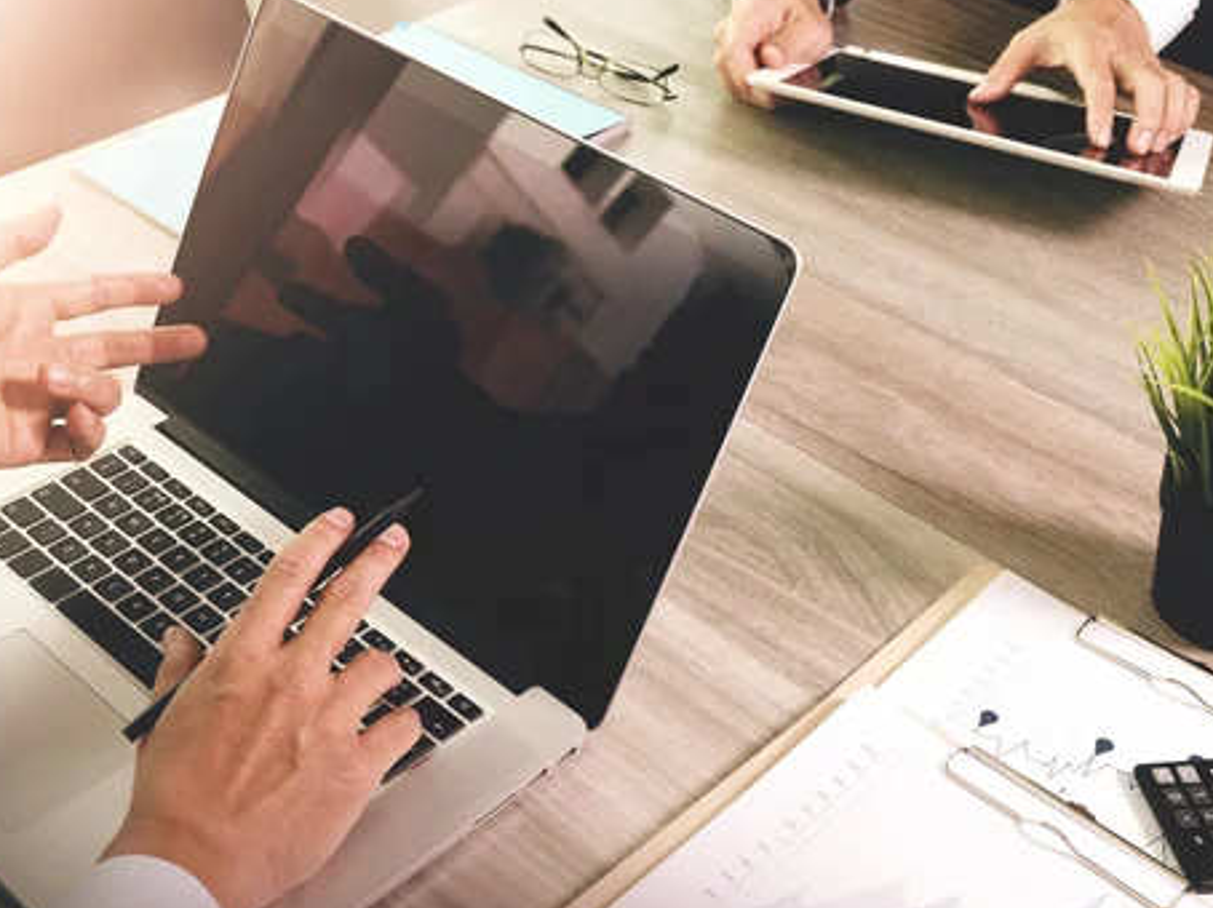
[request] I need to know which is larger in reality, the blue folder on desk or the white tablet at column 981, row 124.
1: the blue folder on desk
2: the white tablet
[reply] 1
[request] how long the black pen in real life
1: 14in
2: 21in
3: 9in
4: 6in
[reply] 4
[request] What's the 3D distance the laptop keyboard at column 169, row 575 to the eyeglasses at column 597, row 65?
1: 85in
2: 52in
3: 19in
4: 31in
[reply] 3
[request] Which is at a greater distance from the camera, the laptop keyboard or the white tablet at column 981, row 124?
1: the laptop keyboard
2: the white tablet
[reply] 2
